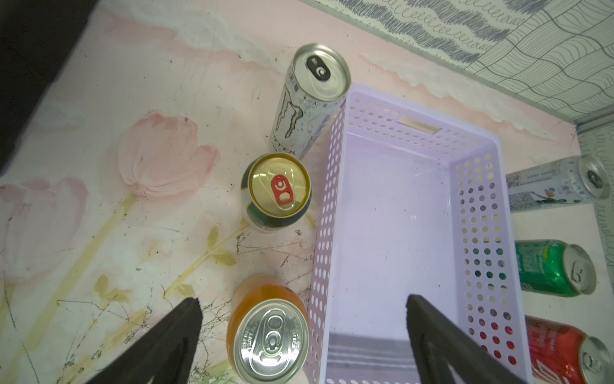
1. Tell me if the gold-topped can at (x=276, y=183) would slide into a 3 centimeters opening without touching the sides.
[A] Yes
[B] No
B
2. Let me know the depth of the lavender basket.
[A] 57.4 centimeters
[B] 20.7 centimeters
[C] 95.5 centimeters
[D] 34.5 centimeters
D
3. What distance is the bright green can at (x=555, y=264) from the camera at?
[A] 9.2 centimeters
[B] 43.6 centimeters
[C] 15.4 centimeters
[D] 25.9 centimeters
D
